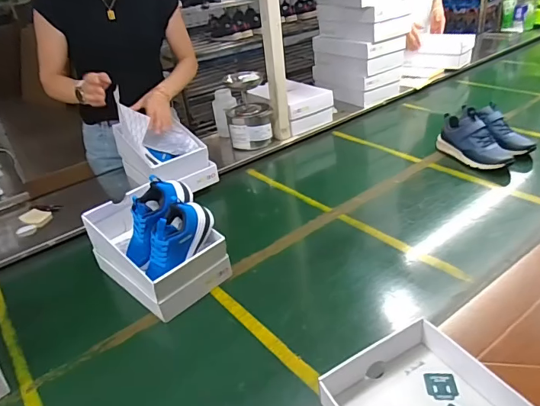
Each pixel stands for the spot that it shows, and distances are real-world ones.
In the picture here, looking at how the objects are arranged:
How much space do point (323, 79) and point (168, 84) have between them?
0.679 meters

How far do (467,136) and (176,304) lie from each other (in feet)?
2.869

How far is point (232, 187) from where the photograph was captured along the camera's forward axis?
1.385m

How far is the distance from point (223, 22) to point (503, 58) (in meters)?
1.656

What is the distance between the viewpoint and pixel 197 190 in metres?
1.156

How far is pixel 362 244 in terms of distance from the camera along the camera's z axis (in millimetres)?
924

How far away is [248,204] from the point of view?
1.417 metres

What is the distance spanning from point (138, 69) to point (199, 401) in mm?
973

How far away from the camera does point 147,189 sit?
839mm

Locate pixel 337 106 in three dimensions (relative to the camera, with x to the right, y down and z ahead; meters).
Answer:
(0.247, -0.353, 1.559)

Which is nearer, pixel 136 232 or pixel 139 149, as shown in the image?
pixel 136 232

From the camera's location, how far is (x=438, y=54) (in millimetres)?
1836

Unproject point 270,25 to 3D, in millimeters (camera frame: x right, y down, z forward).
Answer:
(1, -503, 1209)

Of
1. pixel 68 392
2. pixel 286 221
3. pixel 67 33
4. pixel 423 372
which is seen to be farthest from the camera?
pixel 286 221

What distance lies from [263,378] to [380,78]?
1.223 meters

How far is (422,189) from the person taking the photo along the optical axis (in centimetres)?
120.2

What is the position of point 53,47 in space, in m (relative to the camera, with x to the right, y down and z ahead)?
(-0.593, -0.426, 1.170)

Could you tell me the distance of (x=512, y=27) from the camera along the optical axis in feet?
7.717

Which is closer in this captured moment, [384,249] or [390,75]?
[384,249]

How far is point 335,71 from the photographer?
1609mm

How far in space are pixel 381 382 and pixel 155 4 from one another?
1.167m

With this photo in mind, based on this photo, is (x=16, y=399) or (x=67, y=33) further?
(x=67, y=33)

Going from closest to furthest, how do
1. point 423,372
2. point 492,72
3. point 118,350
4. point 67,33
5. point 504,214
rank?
point 423,372, point 118,350, point 504,214, point 67,33, point 492,72
